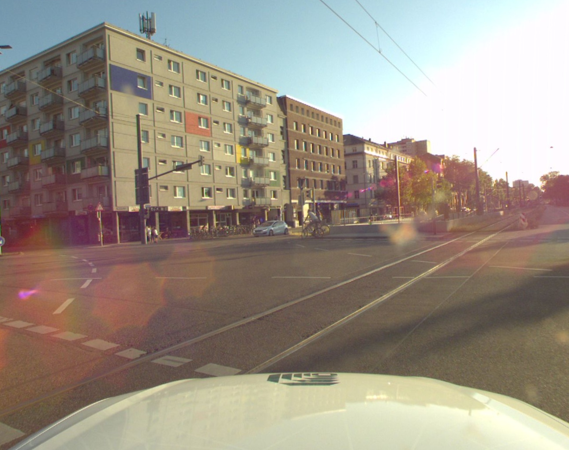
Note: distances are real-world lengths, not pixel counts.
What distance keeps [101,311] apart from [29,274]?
29.3 feet

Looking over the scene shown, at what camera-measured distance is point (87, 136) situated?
142 feet

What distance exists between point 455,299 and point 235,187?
165 feet

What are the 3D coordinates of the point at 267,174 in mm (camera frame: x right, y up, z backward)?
(-2299, 7365, -62252)

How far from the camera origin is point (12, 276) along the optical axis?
13855 mm

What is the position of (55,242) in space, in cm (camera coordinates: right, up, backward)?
(-2512, -180, -4790)

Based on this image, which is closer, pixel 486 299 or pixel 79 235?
pixel 486 299

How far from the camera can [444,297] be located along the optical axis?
713 centimetres

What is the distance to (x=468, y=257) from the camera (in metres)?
12.6

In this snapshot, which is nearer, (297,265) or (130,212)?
(297,265)

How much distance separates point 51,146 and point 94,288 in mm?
44008

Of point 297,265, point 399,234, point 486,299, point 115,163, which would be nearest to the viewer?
point 486,299

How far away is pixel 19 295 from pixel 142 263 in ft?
20.3

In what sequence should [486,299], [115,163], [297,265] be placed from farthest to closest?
[115,163] → [297,265] → [486,299]

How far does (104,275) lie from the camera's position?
12491 millimetres

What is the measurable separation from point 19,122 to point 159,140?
18504mm

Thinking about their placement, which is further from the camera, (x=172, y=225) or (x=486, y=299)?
(x=172, y=225)

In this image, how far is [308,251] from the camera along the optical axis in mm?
17280

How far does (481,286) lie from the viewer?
796cm

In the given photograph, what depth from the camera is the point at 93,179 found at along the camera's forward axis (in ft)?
137

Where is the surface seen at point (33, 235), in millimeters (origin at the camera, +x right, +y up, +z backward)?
(-28421, -1074, -49635)

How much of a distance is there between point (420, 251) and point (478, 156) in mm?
29202

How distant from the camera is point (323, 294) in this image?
823 centimetres
